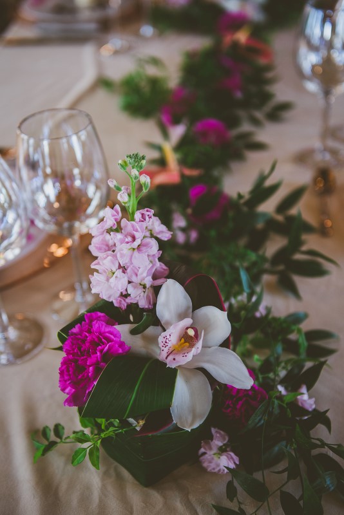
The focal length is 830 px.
[INFO] the large dark green leaf located at (131, 388) distance from lens (centimeters): 56
[INFO] depth of the wine glass located at (63, 186) (centimeters): 81
[INFO] camera depth of the light pink flower cluster located at (128, 258) (centimeters): 58
[INFO] the floral centerpiece located at (144, 347) z distance from camera (centimeters): 60
[INFO] the white orchid flower located at (190, 352) distance from viewpoint (centimeters): 57
[INFO] camera distance point (42, 219) minus point (192, 336) (centimeters): 22
[INFO] point-to-point distance the light pink flower cluster located at (128, 258)–the floral centerpiece located at (144, 347) (centimeters): 7
